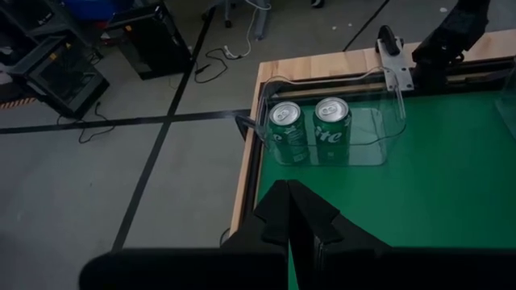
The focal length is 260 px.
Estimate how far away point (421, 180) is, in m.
0.463
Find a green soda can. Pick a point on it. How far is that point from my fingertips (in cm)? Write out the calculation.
Where the fingertips would meet: pixel (284, 193), depth: about 11.0 cm
Green soda can: pixel (332, 115), depth: about 43.3 cm
Forward = object depth - fingertip depth = 43.3 - 11.0 = 32.3 cm
Right of the fingertips: about 11.1 cm
Down from the fingertips: about -7.3 cm
Total distance = sqrt(forward^2 + right^2 + down^2) = sqrt(32.3^2 + 11.1^2 + (-7.3)^2) = 34.9 cm
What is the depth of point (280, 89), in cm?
66.3
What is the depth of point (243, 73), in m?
2.132
